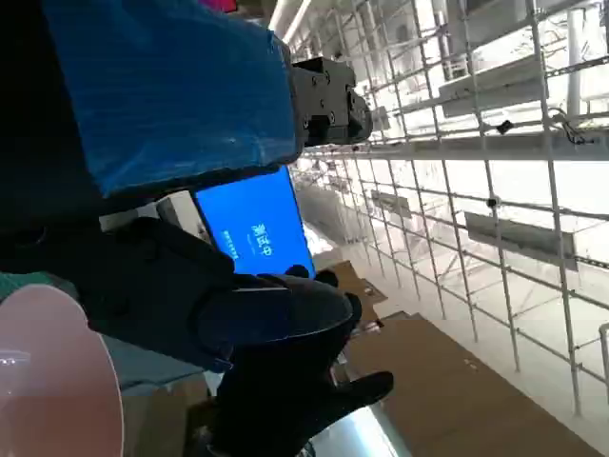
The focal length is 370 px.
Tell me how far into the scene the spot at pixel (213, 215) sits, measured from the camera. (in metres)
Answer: ~1.318 m.
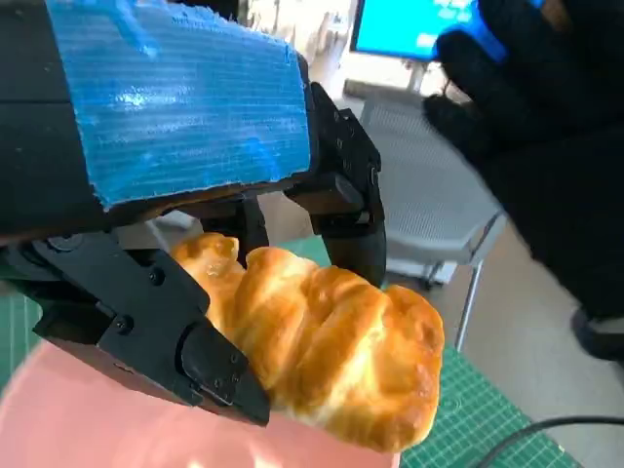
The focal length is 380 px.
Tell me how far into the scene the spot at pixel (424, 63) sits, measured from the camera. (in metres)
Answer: ~1.105 m.
